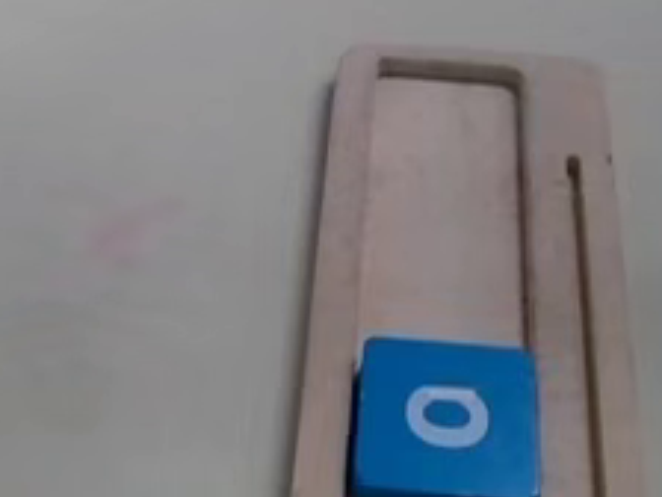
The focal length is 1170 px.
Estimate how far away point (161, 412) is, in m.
0.21
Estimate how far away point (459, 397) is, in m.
0.21
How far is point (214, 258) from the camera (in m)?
0.24
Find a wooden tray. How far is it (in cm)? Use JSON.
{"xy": [465, 214], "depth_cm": 24.3}
